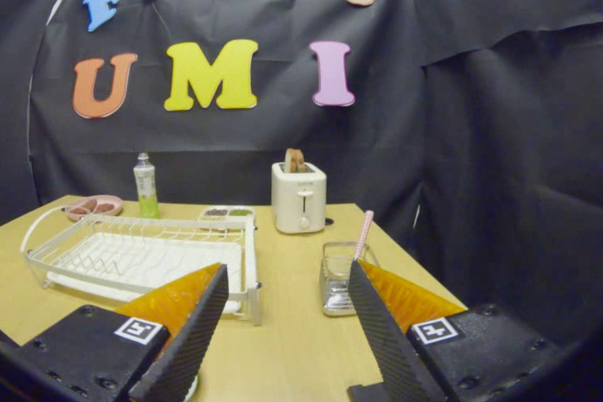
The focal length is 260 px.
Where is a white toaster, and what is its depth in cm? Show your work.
Location: (297, 187)
Endpoints: (272, 197), (325, 197)
Apparent size = 325 - 272 = 53 px
Physical size ≈ 12.7 cm
Depth = focal length * physical size / apparent size = 260 * 12.7 / 53 = 62.3 cm
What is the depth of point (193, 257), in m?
0.452
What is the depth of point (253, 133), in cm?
90.4
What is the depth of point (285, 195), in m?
0.593
